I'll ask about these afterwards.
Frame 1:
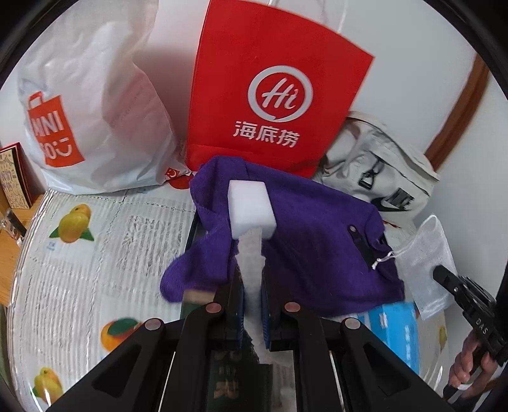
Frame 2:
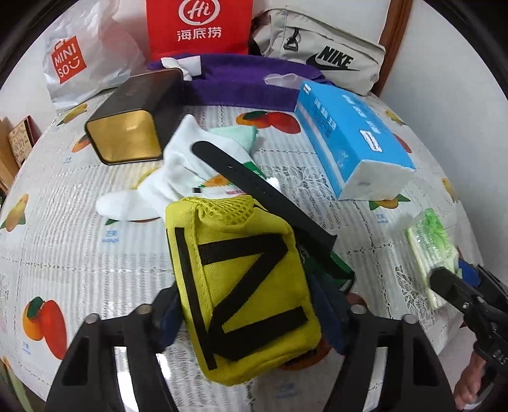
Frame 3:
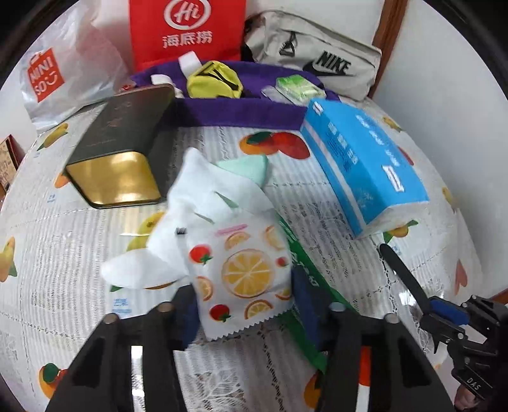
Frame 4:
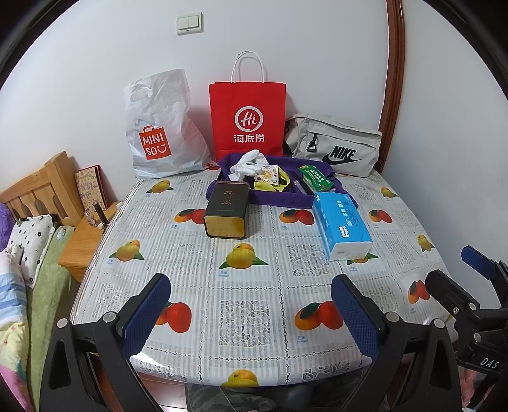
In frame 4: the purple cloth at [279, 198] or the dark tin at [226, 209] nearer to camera The dark tin.
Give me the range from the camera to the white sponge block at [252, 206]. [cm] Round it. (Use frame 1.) 24 cm.
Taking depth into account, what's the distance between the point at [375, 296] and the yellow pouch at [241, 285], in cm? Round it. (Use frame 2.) 11 cm.
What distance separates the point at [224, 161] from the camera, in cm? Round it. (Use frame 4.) 57 cm.
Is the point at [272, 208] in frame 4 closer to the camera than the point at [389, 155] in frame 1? No.
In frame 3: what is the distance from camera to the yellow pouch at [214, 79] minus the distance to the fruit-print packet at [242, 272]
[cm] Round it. 9 cm.
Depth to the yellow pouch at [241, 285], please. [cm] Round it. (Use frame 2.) 10 cm.
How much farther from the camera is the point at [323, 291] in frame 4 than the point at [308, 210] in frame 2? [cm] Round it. 15 cm.
